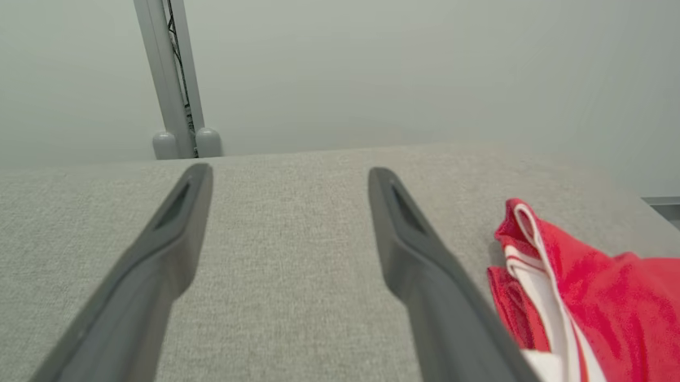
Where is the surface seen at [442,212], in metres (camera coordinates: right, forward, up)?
(0.072, 0.296, -0.014)

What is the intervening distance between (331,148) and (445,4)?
0.904ft

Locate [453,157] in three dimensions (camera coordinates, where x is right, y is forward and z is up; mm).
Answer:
(101, 371, 31)

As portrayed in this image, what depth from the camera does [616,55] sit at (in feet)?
2.08

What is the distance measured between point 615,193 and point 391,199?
32.6cm

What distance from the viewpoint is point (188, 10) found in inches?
20.10

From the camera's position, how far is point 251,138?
0.64 metres

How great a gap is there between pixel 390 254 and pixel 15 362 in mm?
207

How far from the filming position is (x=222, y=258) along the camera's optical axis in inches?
9.71

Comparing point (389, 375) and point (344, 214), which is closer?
point (389, 375)

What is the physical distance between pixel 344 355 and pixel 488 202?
0.17m

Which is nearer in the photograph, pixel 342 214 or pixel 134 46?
pixel 342 214

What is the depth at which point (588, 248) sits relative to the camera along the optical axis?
0.801 ft

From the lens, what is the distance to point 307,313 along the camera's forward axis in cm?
21.9

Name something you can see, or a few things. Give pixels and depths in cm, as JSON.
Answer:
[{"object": "garment", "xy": [671, 339], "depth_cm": 19.8}]

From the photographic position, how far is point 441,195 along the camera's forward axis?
31.4 centimetres

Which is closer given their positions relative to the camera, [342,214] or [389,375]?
[389,375]

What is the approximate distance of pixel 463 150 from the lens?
1.267 ft
